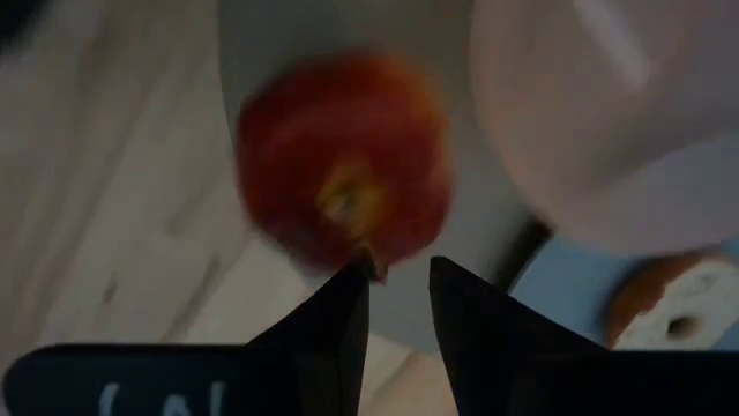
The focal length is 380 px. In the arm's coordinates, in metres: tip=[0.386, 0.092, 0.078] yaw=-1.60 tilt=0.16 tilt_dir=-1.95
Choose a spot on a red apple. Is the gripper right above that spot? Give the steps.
Red apple: at (341, 173)
Where the gripper would land: (398, 257)
Gap right in the picture ~ -0.018 m
Gap up in the picture ~ 0.028 m
Picture right, in the arm's axes = (cos(yaw), sin(yaw)) = (cos(-1.60), sin(-1.60)) = (-0.029, -1.000)
Picture up, in the arm's axes = (-sin(yaw), cos(yaw)) = (1.000, -0.029)
Move = gap right * picture right + gap up * picture up = -0.018 * (-0.029, -1.000) + 0.028 * (1.000, -0.029) = (0.029, 0.017) m
New position = tip + move = (0.386, 0.092) + (0.029, 0.017) = (0.415, 0.109) m
Distance to move = sqrt(0.029**2 + 0.017**2) = 0.034 m
Lined up (within 0.02 m)? 0.034 >= 0.02, so no
